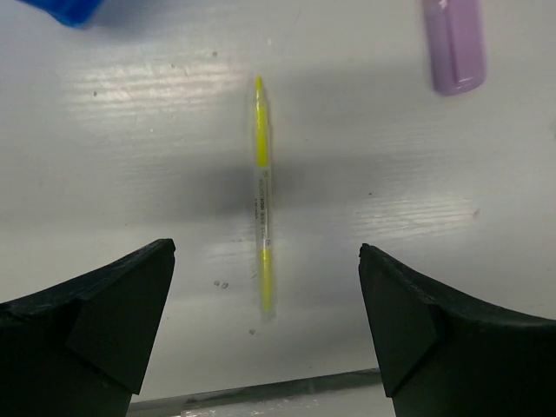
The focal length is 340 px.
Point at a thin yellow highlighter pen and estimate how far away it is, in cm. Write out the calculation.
Location: (263, 173)
Opposite edges: (259, 77), (266, 317)
Apparent span = √((266 − 259)² + (317 − 77)²) = 240 px
Physical span ≈ 14.4 cm
Depth = focal length × physical span / apparent span = 340 × 14.4 / 240 = 20.4 cm
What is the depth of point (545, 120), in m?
0.194
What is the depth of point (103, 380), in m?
0.092
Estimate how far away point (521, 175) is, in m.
0.204
